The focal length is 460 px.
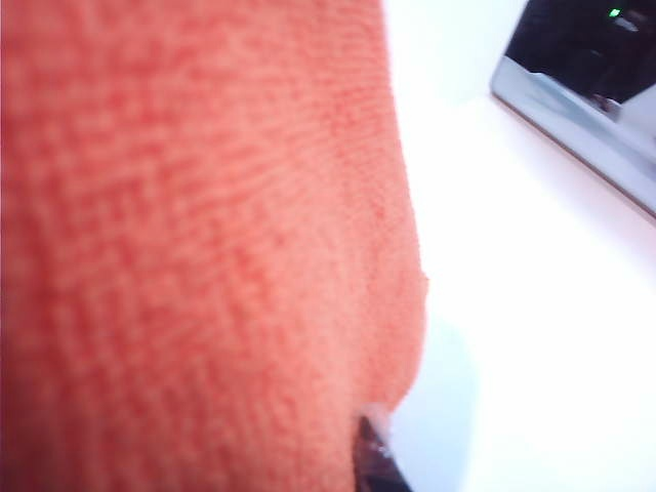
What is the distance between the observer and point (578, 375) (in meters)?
0.204

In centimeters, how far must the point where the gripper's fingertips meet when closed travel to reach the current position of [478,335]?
14.6

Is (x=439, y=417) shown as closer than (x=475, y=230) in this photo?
Yes

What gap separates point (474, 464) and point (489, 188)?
0.479ft

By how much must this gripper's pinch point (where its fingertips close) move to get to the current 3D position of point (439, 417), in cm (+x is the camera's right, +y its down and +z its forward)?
(5.4, 3.8, 10.6)

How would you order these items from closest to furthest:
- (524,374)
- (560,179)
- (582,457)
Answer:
(582,457) → (524,374) → (560,179)

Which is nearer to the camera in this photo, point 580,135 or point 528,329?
point 528,329

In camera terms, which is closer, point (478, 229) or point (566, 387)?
point (566, 387)

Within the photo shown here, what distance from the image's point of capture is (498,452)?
0.192 m

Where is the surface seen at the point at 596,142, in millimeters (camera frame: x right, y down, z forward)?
(146, -57, 261)

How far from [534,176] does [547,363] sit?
0.109 meters

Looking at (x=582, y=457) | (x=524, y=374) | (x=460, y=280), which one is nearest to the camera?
(x=582, y=457)

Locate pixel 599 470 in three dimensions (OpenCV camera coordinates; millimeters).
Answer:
(104, 89, 183)

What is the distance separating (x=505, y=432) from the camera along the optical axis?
0.195m

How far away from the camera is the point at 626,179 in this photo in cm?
25.3

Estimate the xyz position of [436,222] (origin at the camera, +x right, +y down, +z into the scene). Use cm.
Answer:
(5.6, -1.2, 25.7)

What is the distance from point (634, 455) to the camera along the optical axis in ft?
0.605

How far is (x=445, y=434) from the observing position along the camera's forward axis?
0.198 meters

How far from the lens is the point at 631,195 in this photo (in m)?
0.250

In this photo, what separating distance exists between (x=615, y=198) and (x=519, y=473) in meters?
0.153

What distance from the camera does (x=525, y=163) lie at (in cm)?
27.1

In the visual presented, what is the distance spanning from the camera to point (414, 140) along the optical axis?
0.292m

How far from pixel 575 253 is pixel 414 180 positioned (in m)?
0.094

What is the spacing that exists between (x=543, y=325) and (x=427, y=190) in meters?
0.096

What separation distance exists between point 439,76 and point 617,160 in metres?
0.127

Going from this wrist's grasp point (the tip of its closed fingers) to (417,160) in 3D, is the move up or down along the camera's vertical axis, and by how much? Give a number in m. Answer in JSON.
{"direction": "up", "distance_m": 0.088}
